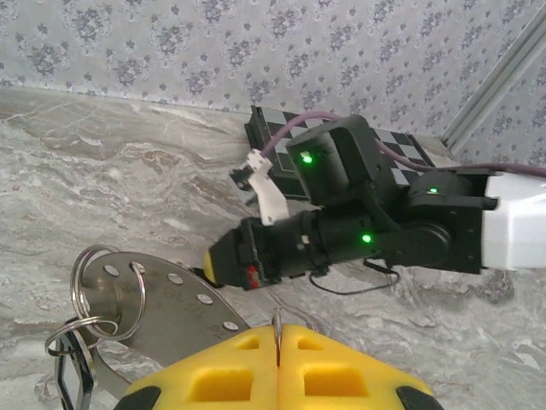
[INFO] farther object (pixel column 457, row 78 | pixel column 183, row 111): pixel column 457, row 78
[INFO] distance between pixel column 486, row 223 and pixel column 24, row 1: 23.8 inches
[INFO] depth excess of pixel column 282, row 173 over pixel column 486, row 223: 11.2 inches
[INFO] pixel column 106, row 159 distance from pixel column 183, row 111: 7.2 inches
